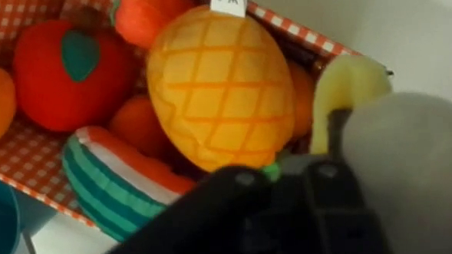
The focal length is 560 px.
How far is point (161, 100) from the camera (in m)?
0.311
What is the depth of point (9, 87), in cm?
38.0
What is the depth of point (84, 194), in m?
0.354
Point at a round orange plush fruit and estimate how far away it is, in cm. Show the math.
Location: (220, 87)
Edge pixels: (149, 92), (292, 83)
Size in the image = sqrt((292 - 149)**2 + (92 - 83)**2) = 143 px
Actual size ~ 8.0 cm
Distance = focal length * actual size / size in the image = 560 * 8.0 / 143 = 31.3 cm
